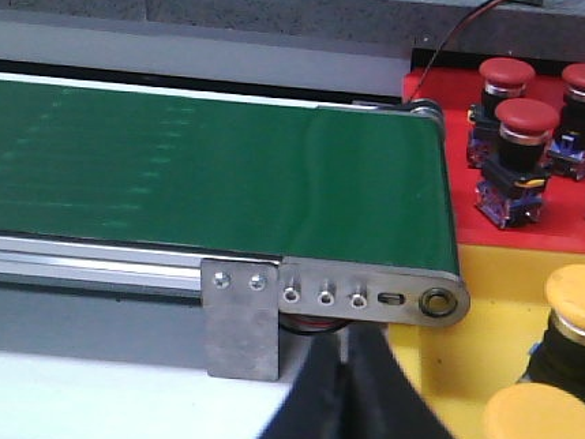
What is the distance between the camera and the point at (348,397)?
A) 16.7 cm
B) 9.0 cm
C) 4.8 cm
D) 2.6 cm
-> B
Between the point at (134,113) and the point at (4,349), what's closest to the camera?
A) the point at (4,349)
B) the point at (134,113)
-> A
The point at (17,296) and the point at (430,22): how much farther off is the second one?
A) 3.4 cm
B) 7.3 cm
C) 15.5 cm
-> C
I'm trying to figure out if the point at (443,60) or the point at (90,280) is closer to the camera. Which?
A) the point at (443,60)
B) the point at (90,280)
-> B
